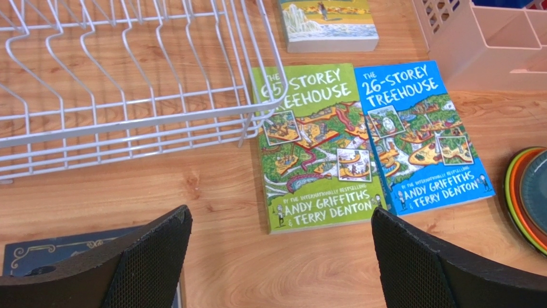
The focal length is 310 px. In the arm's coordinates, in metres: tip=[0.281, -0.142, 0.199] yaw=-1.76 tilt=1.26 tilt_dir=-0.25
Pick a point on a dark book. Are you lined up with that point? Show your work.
Dark book: at (27, 255)
Where the gripper would land if lowered straight down: (250, 260)
Error right in the image: about -0.200 m
Error up in the image: about -0.004 m
Image right, in the arm's axes = (cos(yaw), sin(yaw)) = (cos(-1.76), sin(-1.76)) = (-0.188, -0.982)
Image up, in the arm's axes = (-sin(yaw), cos(yaw)) = (0.982, -0.188)
Move = error right * image right + error up * image up = -0.200 * (-0.188, -0.982) + (-0.004) * (0.982, -0.188) = (0.034, 0.197) m
Goal = tip + move = (0.281, -0.142) + (0.034, 0.197) = (0.315, 0.055) m
Distance to move = sqrt(0.034^2 + 0.197^2) = 0.200 m
Lined up (within 0.02 m)? 0.200 >= 0.02, so no
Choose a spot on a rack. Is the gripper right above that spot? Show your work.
Rack: at (111, 78)
Where the gripper would land if lowered straight down: (250, 260)
Error right in the image: about -0.165 m
Error up in the image: about 0.187 m
Image right, in the arm's axes = (cos(yaw), sin(yaw)) = (cos(-1.76), sin(-1.76)) = (-0.188, -0.982)
Image up, in the arm's axes = (-sin(yaw), cos(yaw)) = (0.982, -0.188)
Move = error right * image right + error up * image up = -0.165 * (-0.188, -0.982) + 0.187 * (0.982, -0.188) = (0.215, 0.127) m
Goal = tip + move = (0.281, -0.142) + (0.215, 0.127) = (0.496, -0.015) m
Distance to move = sqrt(0.215^2 + 0.127^2) = 0.250 m
Lined up (within 0.02 m)? 0.250 >= 0.02, so no
